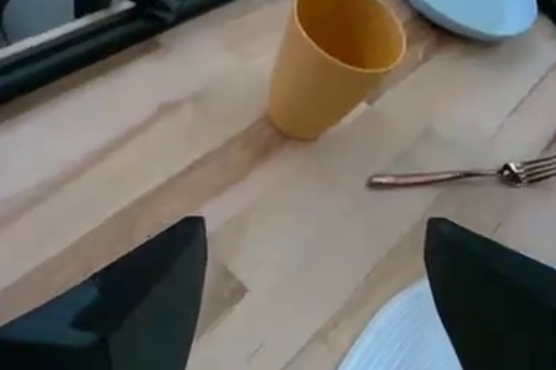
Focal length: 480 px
1. With a barrier placed midway between the cup at (x=338, y=24) and the fork at (x=519, y=173), which side of it in the image, left or right, would the arm reach to grab the cup at (x=338, y=24)?
left
2. If the cup at (x=338, y=24) is struck on the side facing away from the fork at (x=519, y=173), which way does it get knocked from the camera's view, left or right?
right
3. If objects in the photo were listed from top to bottom, which of the cup at (x=338, y=24) or the fork at (x=519, y=173) would come later?
the fork
4. Trimming the image upward from its lower edge, which of the fork at (x=519, y=173) or the cup at (x=338, y=24) is the last to be trimmed off?
the cup
